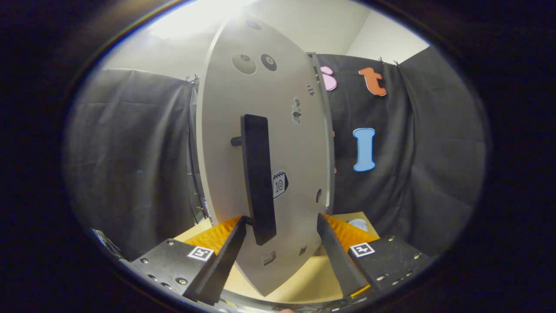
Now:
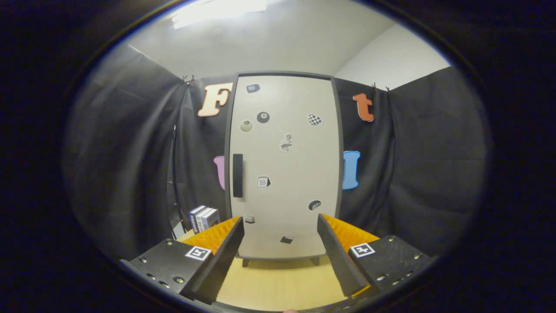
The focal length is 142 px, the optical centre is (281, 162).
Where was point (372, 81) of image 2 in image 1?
[377, 56]
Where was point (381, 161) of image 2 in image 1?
[398, 139]
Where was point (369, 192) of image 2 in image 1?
[387, 175]
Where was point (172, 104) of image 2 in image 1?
[181, 103]
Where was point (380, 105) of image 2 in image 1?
[391, 79]
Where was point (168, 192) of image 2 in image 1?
[189, 183]
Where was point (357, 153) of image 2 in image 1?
[371, 130]
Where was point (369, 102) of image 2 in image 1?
[378, 76]
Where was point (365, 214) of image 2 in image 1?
[384, 200]
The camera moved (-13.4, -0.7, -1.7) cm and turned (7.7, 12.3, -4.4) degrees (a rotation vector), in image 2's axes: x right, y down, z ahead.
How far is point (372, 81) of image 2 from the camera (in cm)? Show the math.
In image 1: (377, 56)
Lens distortion: too large to triangulate
Depth ≈ 114.2 cm
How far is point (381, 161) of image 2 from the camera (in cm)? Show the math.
In image 1: (398, 139)
Lens distortion: too large to triangulate
Depth ≈ 95.0 cm
